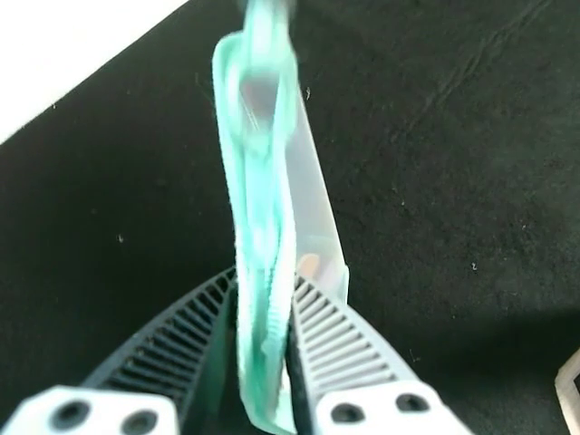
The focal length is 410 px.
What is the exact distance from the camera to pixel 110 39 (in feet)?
1.426

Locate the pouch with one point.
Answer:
(308,195)

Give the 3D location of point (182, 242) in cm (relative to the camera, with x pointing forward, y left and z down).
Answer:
(34.5, 9.0, 2.2)

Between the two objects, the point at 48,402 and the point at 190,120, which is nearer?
the point at 48,402

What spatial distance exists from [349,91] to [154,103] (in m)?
0.188

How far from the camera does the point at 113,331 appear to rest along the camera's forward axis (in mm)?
336

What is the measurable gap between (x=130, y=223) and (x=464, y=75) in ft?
1.007

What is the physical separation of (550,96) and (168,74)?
333 millimetres

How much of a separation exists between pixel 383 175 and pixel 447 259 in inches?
3.13

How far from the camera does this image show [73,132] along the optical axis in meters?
0.409

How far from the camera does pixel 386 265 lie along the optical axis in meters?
0.301

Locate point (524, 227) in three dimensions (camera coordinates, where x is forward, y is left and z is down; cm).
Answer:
(28.7, -16.3, 0.8)

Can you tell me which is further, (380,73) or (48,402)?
(380,73)

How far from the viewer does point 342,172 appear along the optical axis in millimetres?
331

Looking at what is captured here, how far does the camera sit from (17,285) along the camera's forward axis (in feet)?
1.207

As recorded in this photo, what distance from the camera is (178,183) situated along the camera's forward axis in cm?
36.4

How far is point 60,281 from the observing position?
35.9 centimetres
